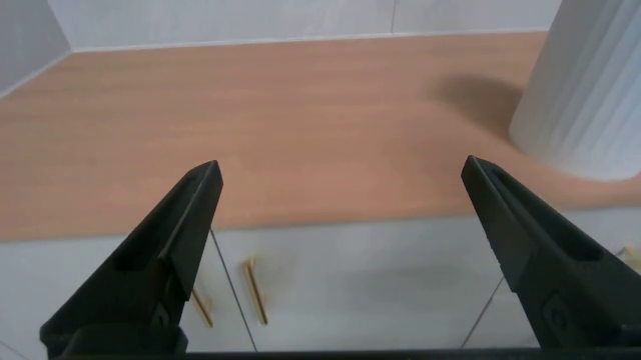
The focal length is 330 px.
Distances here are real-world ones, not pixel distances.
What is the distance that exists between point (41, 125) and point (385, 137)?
538 millimetres

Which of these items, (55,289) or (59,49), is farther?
(59,49)

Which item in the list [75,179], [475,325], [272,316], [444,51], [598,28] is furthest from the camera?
[444,51]

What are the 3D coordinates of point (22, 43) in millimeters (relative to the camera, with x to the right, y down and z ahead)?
(-600, -288, 648)

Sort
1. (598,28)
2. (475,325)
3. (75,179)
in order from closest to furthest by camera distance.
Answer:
(598,28) < (75,179) < (475,325)

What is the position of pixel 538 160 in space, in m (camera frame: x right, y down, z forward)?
(0.281, -0.032, 0.412)

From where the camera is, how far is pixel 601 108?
0.340 m

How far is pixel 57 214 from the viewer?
36.1cm

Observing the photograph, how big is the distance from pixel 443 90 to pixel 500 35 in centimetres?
37.9

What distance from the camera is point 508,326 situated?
0.634m

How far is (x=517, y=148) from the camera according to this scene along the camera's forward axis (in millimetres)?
452

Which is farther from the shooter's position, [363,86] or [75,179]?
[363,86]

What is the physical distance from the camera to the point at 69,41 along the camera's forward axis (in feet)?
2.518

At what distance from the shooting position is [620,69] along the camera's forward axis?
0.315 m

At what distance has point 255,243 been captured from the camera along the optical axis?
1.227 feet

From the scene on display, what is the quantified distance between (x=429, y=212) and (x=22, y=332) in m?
0.624

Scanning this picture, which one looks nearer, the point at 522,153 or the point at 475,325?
the point at 522,153

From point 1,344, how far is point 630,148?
0.918 m

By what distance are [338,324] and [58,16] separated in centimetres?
90.7

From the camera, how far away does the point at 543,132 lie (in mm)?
396

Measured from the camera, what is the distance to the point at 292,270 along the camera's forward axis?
42.6 cm

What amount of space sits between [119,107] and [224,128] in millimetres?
212

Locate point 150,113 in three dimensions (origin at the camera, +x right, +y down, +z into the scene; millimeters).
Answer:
(-278, -119, 534)
